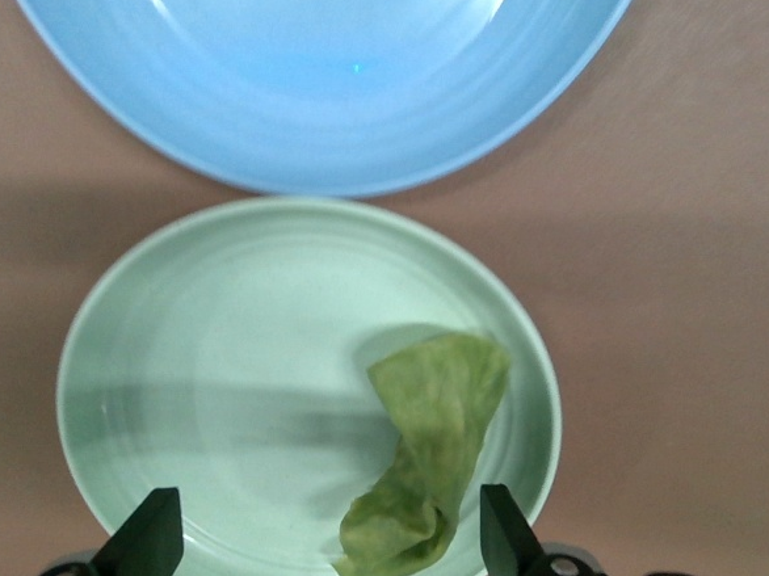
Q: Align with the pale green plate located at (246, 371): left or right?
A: Left
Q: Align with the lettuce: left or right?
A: Right
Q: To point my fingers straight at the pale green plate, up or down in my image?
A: Up
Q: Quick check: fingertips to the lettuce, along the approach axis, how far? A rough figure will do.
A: 3 cm
